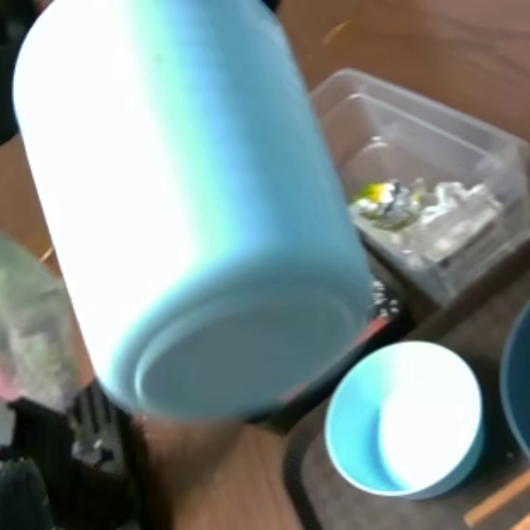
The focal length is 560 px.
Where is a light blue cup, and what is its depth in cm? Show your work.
Position in the image: (404, 411)
Endpoints: (326, 420), (481, 420)
Apparent span = 481 - 326 = 155 px
True span: about 11.6 cm
Distance = focal length * true span / apparent span = 560 * 11.6 / 155 = 41.9 cm
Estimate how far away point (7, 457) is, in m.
0.437
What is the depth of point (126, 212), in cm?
10.7
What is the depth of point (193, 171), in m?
0.104
